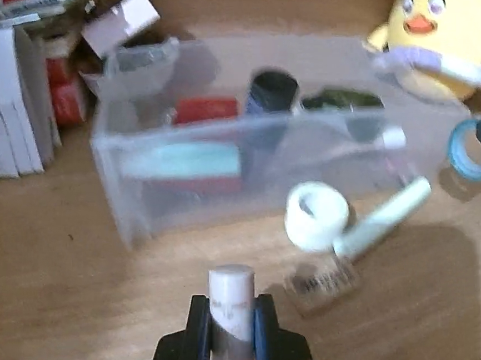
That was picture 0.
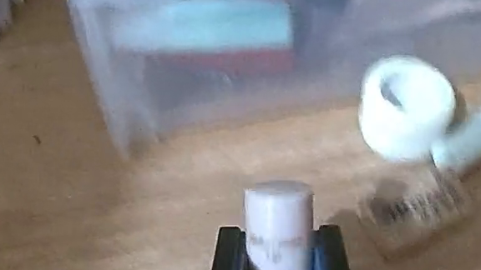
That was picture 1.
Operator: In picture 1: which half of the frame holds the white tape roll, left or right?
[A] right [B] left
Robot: A
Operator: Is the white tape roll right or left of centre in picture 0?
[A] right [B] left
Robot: A
